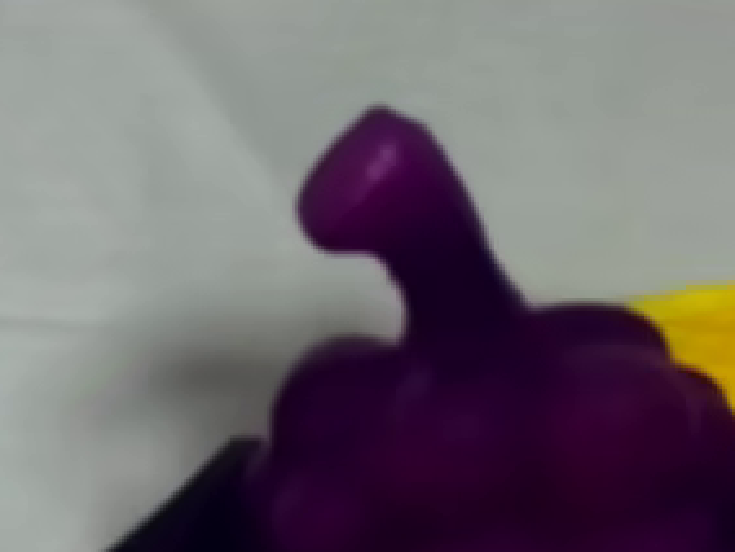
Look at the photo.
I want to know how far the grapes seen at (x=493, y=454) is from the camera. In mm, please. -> 99
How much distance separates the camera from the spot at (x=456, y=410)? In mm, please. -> 102
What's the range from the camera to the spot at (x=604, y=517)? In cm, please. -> 9.7
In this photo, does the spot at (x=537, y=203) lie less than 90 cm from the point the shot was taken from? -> Yes.
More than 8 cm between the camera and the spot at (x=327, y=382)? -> Yes.
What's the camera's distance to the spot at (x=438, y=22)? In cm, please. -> 43.8
